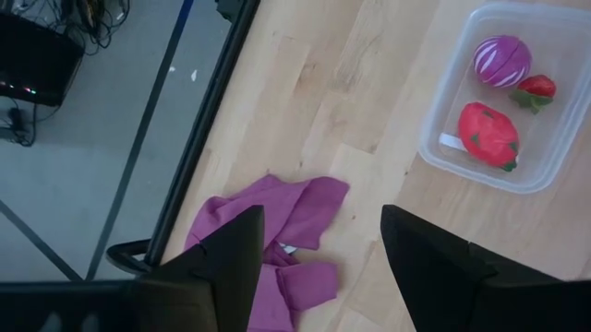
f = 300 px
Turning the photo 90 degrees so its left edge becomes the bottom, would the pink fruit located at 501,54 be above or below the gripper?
above
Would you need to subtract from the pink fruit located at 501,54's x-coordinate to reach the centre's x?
yes
